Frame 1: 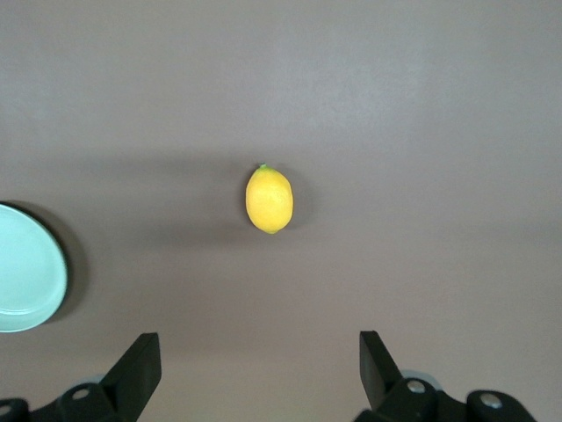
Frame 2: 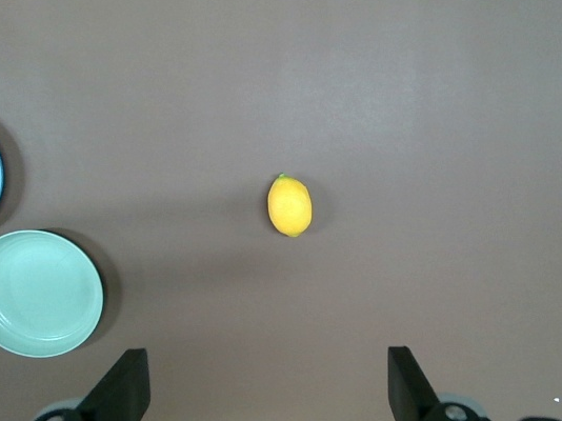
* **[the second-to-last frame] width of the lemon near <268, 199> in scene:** 0.059 m.
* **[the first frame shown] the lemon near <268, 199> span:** 0.084 m.
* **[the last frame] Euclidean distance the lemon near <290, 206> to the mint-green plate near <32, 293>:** 0.418 m.
